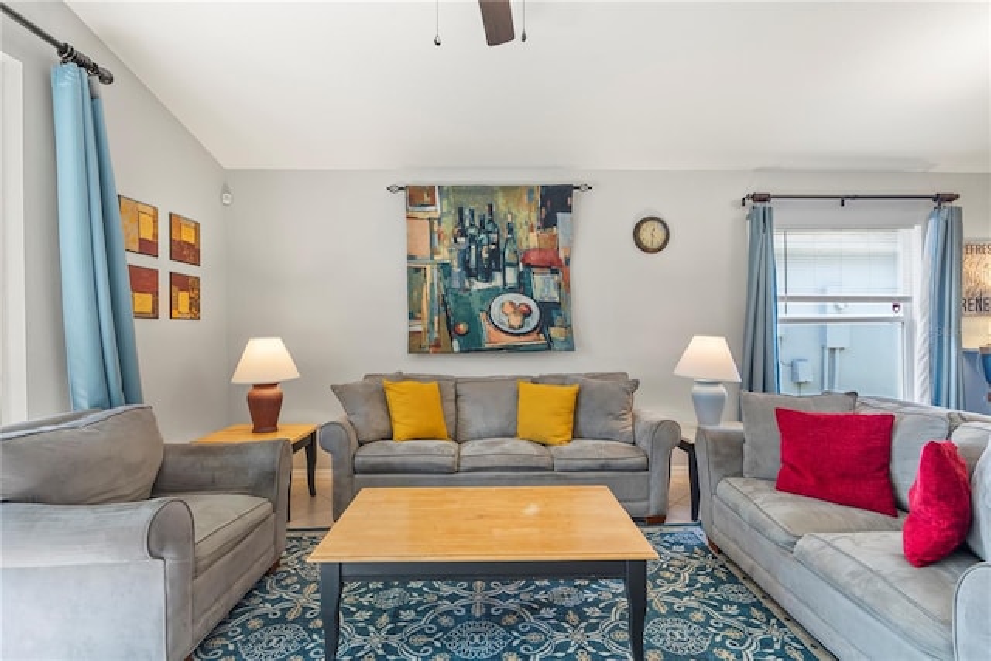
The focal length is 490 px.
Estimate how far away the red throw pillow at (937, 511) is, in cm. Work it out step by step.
Edges: (949, 441), (924, 567)
Actual size ≈ 40.9 cm
Size in the image = √((949 - 924)² + (567 - 441)²) = 128 px
Depth = focal length × actual size / size in the image = 490 × 40.9 / 128 = 156.6 cm
